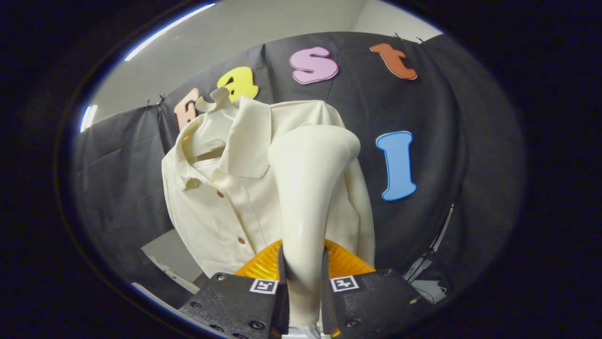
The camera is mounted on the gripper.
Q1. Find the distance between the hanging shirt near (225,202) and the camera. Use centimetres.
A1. 21 centimetres.

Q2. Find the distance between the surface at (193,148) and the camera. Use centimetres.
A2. 21 centimetres.

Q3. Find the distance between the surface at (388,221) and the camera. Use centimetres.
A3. 59 centimetres.

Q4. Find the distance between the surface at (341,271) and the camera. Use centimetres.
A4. 8 centimetres.

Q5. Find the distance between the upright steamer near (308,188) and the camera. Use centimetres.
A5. 11 centimetres.

